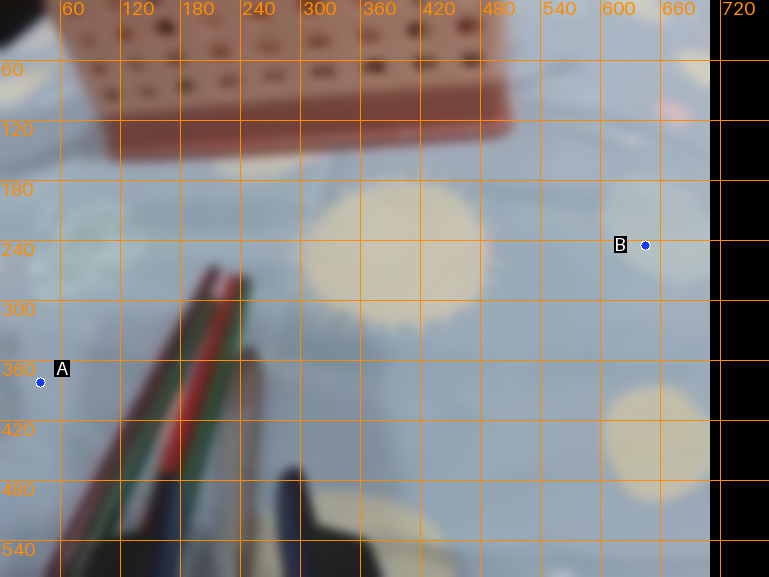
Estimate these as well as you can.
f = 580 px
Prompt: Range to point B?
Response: Depth: 7.2 in.

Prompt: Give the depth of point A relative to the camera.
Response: The camera is 6.7 in from point A.

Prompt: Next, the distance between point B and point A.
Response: Estimated: 8.3 in.

